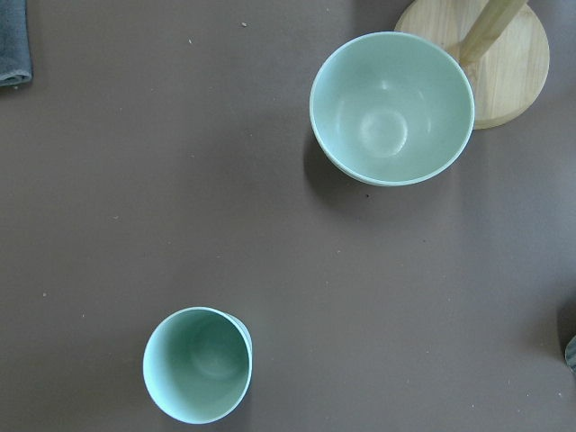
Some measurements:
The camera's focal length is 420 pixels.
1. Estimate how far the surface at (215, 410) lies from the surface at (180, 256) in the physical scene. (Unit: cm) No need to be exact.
Roughly 14 cm
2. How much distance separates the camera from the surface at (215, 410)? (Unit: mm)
Roughly 295 mm
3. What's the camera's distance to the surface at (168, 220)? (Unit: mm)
Roughly 388 mm
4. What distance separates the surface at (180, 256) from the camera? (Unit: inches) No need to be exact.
Roughly 15 in
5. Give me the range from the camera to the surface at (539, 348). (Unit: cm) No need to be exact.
Roughly 36 cm
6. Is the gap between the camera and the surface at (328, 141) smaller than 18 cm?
No
